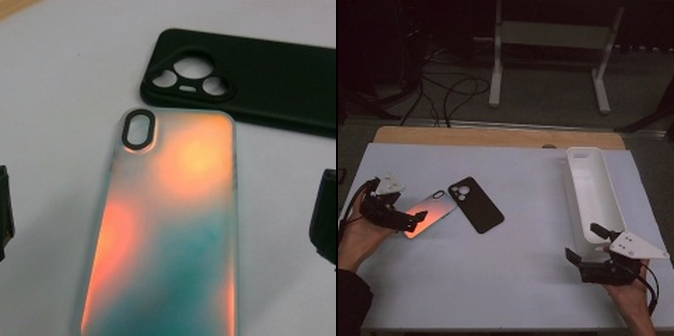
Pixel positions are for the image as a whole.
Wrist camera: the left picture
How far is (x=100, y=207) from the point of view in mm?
175

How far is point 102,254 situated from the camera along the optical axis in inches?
6.06

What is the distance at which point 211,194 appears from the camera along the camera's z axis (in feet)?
0.568

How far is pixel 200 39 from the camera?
0.764ft

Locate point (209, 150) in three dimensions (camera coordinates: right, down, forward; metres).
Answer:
(0.024, -0.011, 0.187)

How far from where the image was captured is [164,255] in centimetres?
15.5

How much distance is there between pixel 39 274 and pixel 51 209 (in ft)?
0.124

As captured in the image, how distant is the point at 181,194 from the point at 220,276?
0.047 meters

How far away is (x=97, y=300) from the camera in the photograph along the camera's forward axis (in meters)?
0.144

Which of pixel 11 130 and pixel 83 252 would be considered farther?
pixel 11 130

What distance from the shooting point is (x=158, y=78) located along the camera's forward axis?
21.4 centimetres

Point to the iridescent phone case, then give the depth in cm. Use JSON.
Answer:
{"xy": [168, 225], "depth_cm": 16.2}

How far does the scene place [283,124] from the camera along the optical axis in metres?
0.202

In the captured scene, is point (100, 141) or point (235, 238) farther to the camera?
point (100, 141)

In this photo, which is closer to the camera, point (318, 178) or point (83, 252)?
point (83, 252)

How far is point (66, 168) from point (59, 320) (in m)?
0.087

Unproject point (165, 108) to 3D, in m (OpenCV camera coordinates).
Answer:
(-0.002, -0.040, 0.203)

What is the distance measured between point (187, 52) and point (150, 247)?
0.145 m
